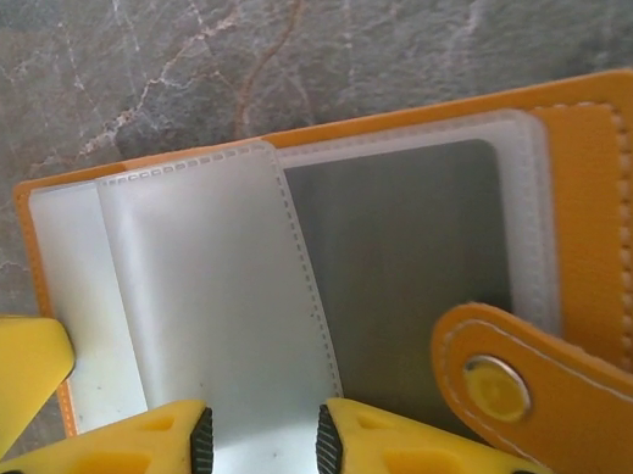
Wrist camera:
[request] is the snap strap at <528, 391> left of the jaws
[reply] No
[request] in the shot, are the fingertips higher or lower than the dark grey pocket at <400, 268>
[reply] The fingertips are lower in the shot.
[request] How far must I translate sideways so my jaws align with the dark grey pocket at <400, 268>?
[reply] That's 2.2cm to the right.
